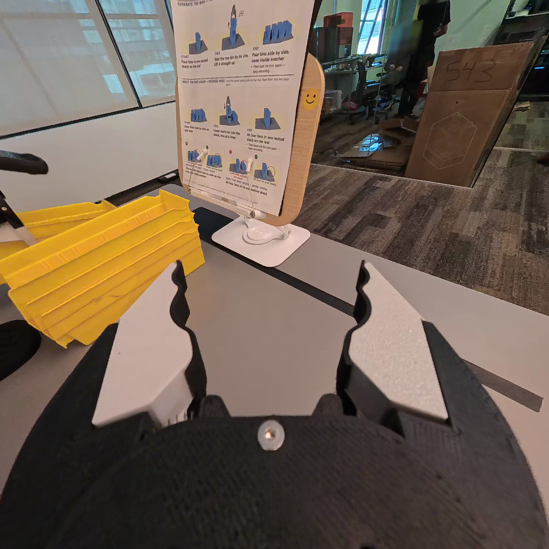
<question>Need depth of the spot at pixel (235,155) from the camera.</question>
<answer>~0.42 metres</answer>
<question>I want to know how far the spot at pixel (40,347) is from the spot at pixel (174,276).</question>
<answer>~0.49 metres</answer>
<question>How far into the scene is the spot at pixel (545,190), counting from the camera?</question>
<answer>~1.97 metres</answer>
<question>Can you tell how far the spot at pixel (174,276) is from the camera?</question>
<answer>~0.11 metres</answer>
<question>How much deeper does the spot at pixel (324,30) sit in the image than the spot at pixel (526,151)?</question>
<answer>~0.91 metres</answer>
